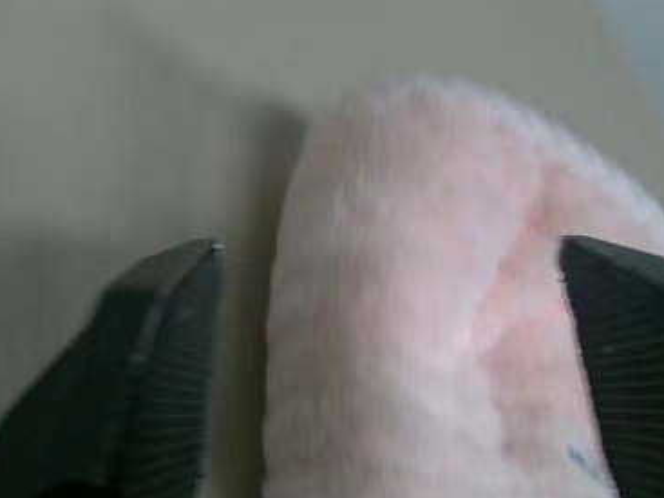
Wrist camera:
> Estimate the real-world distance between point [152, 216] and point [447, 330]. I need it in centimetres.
about 6.7 cm
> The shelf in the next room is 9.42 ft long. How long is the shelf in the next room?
9.42 ft
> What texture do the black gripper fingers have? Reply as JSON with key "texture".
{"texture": "ridged"}
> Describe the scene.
A soft, fuzzy pale pink cloth lies bunched up on a plain beige-grey surface. Two dark, ridged gripper fingers show at the left and right edges. The view is close up and rather blurry.
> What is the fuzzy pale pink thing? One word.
Cloth
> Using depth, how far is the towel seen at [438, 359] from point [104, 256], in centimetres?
about 7.0 cm
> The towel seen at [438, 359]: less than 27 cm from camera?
yes
